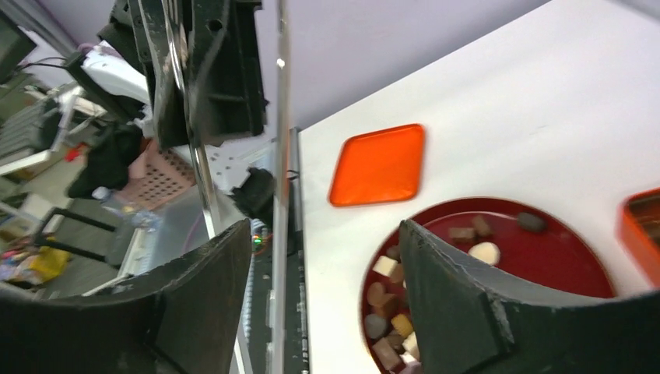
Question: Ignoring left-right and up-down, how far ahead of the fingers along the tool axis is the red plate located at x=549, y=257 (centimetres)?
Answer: 11.8 centimetres.

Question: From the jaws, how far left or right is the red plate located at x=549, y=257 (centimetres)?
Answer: 28.1 centimetres right.

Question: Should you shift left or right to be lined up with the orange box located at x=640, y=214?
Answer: Right.

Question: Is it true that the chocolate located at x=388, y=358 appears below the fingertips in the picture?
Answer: Yes.

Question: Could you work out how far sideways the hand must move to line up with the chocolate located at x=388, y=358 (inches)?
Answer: 3.1 inches right.

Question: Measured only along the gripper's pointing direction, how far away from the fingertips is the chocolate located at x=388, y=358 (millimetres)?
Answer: 21 millimetres.

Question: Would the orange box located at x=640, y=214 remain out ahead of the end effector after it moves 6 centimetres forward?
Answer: Yes.

